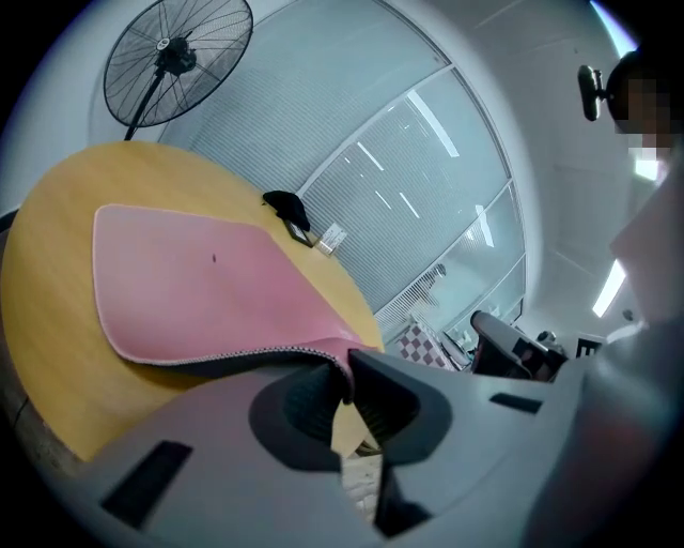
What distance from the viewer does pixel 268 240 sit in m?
0.409

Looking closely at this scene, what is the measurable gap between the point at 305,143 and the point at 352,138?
0.856 feet

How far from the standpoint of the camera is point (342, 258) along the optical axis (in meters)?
1.089

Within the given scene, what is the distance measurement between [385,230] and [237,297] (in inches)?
39.10

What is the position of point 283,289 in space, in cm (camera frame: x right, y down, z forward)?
(-11.6, 3.1, 30.8)

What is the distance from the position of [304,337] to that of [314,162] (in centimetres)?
90.6

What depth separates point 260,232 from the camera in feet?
1.309

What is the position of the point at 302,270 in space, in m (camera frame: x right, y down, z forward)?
(-0.110, -0.011, 0.443)

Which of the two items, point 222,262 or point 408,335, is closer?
point 222,262

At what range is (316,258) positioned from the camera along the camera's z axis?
24.47 inches

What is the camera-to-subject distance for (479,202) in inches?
40.06

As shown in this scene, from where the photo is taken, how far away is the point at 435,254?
3.896ft

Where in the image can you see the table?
(43,353)

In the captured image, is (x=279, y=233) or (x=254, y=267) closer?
(x=254, y=267)

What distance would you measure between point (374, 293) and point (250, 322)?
115.4 cm

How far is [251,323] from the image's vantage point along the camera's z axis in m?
0.194

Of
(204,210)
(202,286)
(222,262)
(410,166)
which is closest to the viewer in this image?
(202,286)

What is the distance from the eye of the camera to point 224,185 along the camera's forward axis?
16.68 inches
